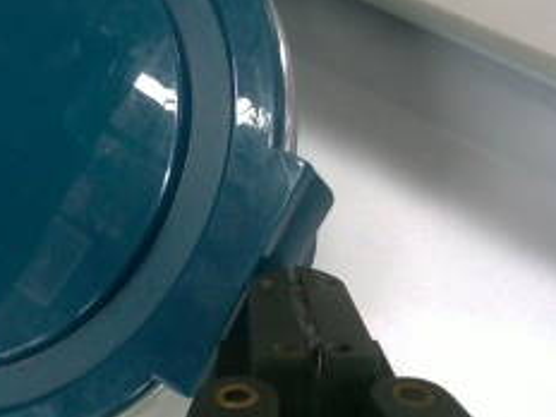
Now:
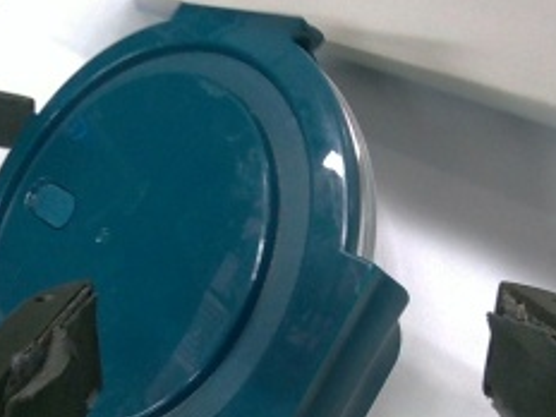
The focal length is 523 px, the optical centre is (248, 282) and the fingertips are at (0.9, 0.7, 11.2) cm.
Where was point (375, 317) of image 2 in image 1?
[303, 220]
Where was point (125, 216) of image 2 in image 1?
out of view
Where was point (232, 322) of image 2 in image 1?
[144, 231]
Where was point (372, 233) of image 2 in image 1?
[294, 130]
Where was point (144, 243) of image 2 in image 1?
[20, 135]
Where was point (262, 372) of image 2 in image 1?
[184, 282]
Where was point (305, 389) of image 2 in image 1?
[237, 296]
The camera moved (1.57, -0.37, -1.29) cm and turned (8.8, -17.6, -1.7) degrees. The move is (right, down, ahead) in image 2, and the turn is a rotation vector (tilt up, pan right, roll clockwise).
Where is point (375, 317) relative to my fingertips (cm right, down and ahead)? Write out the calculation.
Match in image 1: (303, 220)
Lens distortion: small
Without the rotation = (303, 220) rotated by (-8.8, 17.6, 1.7) degrees = (477, 304)
Disparity in x = 477 - 375 = 102 px
Pixels from centre = 477 - 248 = 229 px
Depth = (focal length × move right - pixels from centre × move ahead) / disparity = (523 × 1.57 - 229 × (-1.29)) / 102 = (821.11 - (-295.41)) / 102 = 1116.52 / 102 = 10.9 cm
Right of the camera = (x - centre x) × depth / focal length = (375 - 248) × 10.9 / 523 = 2.6 cm
Down from the camera = (y - centre y) × depth / focal length = (317 - 282) × 10.9 / 523 = 0.7 cm
Offset = (right, down, depth) - fingertips = (2.6, 0.7, 10.9) - (0.9, 0.7, 11.2) = (1.7, 0.0, -0.3) cm
Would the fingertips close on that exact spot? yes
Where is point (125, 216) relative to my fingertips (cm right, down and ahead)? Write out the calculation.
Match in image 1: out of view, so can't triangulate
Depth by eye ≈ 14.7 cm
Right of the camera = (x - centre x) × depth / focal length = (125 - 248) × 14.7 / 523 = -3.5 cm
Down from the camera = (y - centre y) × depth / focal length = (216 - 282) × 14.7 / 523 = -1.9 cm
Offset = (right, down, depth) - fingertips = (-3.5, -1.9, 14.7) - (0.9, 0.7, 11.2) = (-4.4, -2.6, 3.5) cm
Would the fingertips close on that exact spot? no
